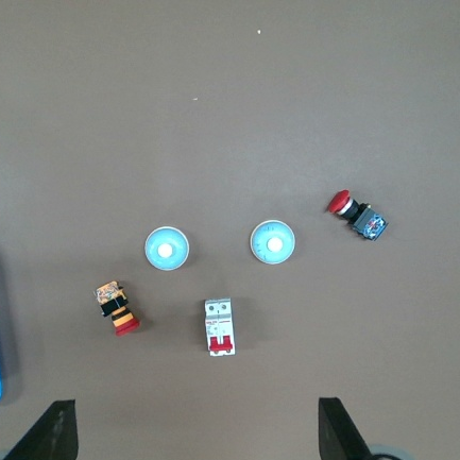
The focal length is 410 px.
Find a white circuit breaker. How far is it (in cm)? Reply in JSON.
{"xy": [220, 326], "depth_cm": 56.3}
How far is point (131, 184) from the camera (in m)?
0.601
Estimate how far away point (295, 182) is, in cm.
59.7
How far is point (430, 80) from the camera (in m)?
0.576
